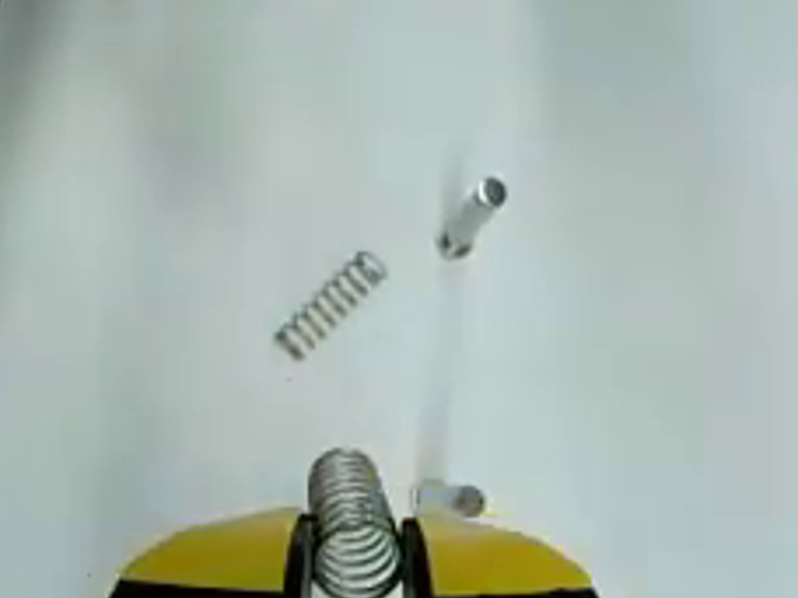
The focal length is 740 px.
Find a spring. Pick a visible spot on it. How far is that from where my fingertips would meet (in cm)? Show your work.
Where the fingertips would meet: pixel (360, 534), depth ≈ 12.5 cm
Spring: pixel (355, 285), depth ≈ 30.9 cm
Forward = object depth - fingertip depth = 30.9 - 12.5 = 18.4 cm
Right of the fingertips ≈ 0.3 cm
Down from the fingertips ≈ -2.4 cm
Total distance = √(forward² + right² + down²) = √(18.4² + 0.3² + (-2.4)²) = 18.6 cm
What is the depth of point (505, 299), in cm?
31.6
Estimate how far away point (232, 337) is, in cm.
29.7
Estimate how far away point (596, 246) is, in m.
0.330
